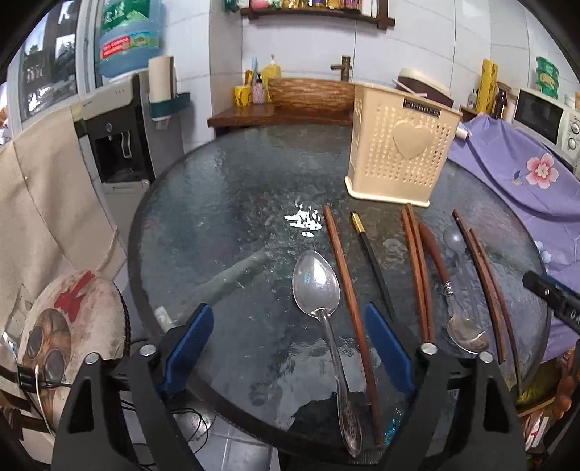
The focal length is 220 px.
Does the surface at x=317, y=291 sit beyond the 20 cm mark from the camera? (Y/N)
N

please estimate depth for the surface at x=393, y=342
Roughly 7.7 cm from the viewpoint.

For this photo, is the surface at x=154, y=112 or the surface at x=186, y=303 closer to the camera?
Closer: the surface at x=186, y=303

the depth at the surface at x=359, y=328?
It's 15.5 cm away.

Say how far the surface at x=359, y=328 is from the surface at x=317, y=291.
The distance is about 4.4 cm.

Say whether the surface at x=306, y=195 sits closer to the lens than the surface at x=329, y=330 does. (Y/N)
N

